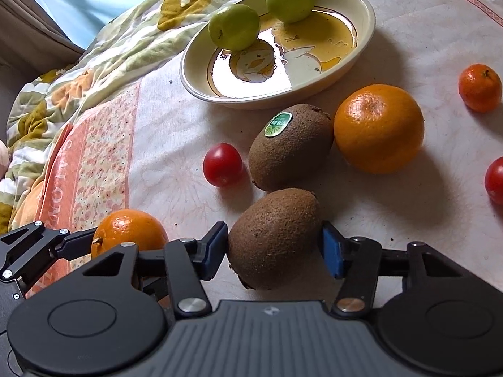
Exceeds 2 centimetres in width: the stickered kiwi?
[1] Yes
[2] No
1
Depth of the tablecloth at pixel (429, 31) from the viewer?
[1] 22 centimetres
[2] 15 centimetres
1
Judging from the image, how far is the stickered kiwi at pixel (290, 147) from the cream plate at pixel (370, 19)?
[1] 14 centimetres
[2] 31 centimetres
1
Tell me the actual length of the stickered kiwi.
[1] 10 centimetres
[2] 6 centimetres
2
